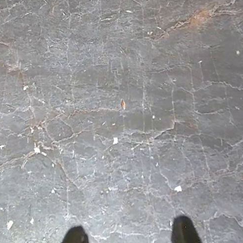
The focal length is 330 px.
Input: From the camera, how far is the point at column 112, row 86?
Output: 251 millimetres
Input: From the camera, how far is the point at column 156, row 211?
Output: 235 millimetres
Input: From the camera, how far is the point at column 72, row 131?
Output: 258 millimetres
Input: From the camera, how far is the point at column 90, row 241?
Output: 247 millimetres
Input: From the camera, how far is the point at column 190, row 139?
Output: 231 millimetres
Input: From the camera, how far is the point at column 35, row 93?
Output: 271 millimetres
